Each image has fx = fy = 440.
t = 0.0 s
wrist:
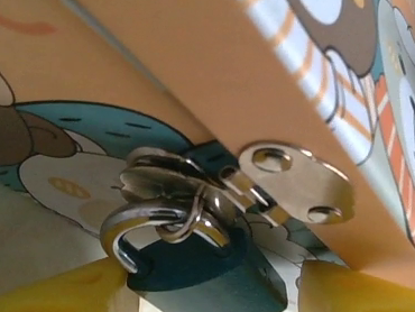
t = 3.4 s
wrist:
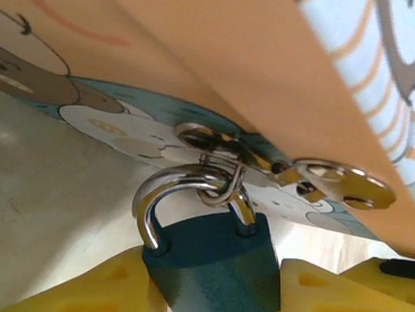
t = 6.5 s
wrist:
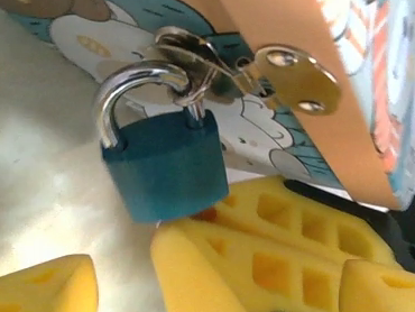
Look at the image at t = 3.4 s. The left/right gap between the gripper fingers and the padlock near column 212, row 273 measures 0.1 cm left.
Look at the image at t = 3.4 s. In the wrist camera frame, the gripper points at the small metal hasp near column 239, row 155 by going up.
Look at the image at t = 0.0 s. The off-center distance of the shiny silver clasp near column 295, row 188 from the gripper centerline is 1.0 cm right.
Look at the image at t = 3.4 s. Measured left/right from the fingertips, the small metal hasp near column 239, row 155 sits 0.3 cm right.
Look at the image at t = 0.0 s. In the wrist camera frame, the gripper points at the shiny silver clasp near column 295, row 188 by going up.
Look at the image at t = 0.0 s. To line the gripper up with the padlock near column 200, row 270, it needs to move 0.3 cm left.
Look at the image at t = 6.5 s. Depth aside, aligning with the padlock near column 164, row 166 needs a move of 1.1 cm left and 2.4 cm up.
